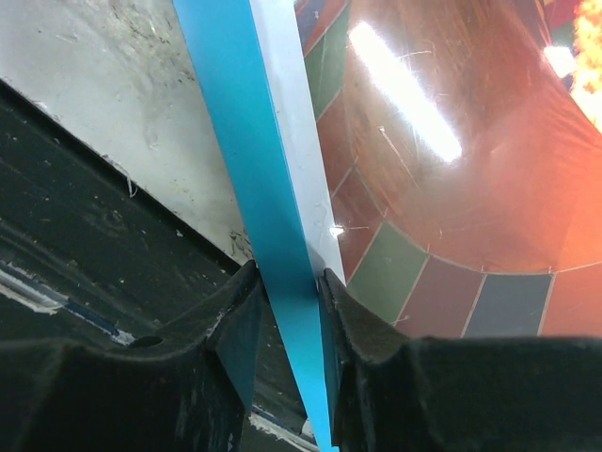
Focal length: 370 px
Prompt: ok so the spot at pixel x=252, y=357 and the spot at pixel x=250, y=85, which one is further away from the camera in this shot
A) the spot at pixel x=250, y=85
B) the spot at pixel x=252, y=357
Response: B

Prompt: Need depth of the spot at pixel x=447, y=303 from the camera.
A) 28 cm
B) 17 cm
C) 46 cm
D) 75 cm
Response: B

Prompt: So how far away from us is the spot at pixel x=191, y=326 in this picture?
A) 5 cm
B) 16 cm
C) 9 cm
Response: C

